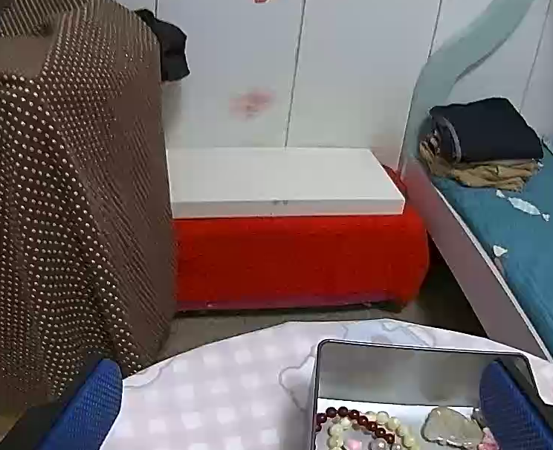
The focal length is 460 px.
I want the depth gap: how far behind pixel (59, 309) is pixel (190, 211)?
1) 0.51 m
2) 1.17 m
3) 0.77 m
1) 0.51 m
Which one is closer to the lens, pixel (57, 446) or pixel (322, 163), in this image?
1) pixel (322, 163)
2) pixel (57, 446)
2) pixel (57, 446)
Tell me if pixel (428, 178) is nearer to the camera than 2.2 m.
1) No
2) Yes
2) Yes
